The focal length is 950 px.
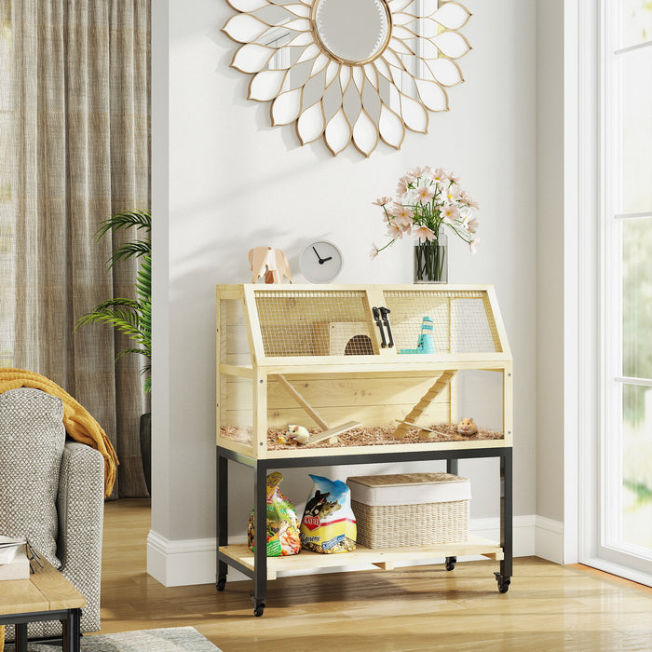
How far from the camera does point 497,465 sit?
400cm

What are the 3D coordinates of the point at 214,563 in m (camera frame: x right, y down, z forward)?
(-0.42, 0.90, 3.59)

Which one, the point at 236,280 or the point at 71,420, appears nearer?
the point at 71,420

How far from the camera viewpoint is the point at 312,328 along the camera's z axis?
3.37 m

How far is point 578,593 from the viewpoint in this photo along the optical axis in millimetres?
3436

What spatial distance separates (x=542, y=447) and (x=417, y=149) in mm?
1364

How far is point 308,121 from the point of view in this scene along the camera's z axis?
3713 mm

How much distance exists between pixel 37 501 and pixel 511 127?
2484mm

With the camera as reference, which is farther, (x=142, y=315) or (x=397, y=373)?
(x=142, y=315)

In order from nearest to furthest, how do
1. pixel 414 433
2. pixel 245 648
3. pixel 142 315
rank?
pixel 245 648 → pixel 414 433 → pixel 142 315

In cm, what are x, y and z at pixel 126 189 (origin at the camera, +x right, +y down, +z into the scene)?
(-114, -78, 542)

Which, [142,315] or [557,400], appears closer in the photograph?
[557,400]

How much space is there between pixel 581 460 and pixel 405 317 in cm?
102

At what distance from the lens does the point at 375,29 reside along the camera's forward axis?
378 centimetres

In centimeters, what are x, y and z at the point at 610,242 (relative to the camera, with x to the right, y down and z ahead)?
(116, -34, 385)

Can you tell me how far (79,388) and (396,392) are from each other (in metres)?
2.35

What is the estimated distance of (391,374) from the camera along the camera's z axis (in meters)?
3.62

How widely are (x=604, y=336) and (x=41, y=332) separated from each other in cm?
306

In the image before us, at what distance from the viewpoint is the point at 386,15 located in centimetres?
379

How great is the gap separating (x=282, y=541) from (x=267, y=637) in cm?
41

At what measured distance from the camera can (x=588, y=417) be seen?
12.8ft

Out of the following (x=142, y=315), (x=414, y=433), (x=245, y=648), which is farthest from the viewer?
(x=142, y=315)

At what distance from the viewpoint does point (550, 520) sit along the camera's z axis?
3979 millimetres
